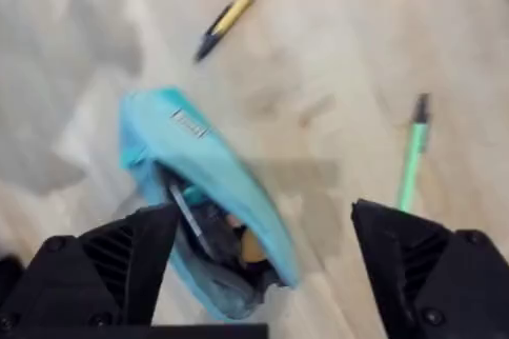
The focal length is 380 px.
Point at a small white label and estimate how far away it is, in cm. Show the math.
Position in the image: (198, 131)
Edges: (174, 112), (203, 134)
Apparent size = √((203 - 174)² + (134 - 112)²) = 36 px
Real size ≈ 3.2 cm
Distance = focal length · real size / apparent size = 380 · 3.2 / 36 = 33.8 cm
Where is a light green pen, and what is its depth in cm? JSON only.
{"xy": [420, 124], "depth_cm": 41.6}
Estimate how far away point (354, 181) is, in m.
0.423
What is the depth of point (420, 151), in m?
0.426
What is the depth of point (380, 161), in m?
0.424
